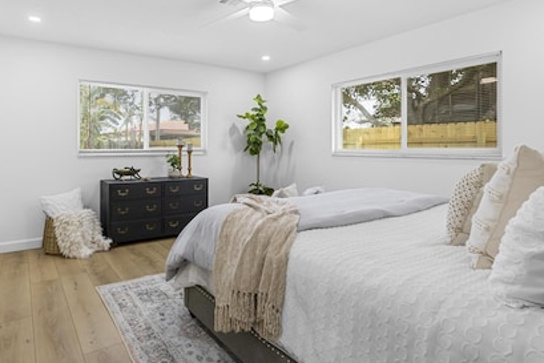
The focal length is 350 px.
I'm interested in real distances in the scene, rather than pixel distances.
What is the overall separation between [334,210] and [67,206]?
316 centimetres

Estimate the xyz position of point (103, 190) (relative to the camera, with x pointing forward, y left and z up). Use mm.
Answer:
(4111, 2099, -111)

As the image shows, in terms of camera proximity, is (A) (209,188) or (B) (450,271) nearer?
(B) (450,271)

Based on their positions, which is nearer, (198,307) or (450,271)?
(450,271)

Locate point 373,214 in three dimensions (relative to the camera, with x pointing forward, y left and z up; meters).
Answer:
(2.25, -0.59, -0.19)

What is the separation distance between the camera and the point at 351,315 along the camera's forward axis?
1315 mm

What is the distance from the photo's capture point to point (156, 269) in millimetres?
3341

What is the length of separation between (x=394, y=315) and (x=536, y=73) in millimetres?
2985

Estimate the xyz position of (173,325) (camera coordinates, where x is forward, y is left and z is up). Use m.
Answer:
(2.32, 0.66, -0.93)

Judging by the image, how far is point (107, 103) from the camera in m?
4.33

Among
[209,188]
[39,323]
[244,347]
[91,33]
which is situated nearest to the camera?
[244,347]

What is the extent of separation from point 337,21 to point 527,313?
124 inches

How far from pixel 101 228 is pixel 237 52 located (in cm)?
283

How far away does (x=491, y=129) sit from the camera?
3.58 m

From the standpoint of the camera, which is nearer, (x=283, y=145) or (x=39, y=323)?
(x=39, y=323)

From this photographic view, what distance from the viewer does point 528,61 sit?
126 inches

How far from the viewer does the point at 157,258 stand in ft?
12.0

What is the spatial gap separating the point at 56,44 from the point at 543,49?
4.84m

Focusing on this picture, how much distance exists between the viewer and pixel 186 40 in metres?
3.93

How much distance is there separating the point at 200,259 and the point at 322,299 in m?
0.88

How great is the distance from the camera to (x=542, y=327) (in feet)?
3.31

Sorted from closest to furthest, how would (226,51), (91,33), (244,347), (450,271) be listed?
(450,271), (244,347), (91,33), (226,51)

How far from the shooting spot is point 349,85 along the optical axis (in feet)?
15.3
